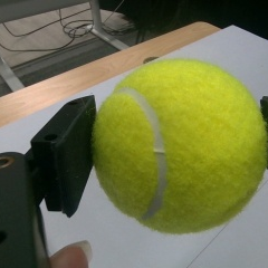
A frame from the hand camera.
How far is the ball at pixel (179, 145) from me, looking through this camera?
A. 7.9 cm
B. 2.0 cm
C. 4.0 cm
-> A
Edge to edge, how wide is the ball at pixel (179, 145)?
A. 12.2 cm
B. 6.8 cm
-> B
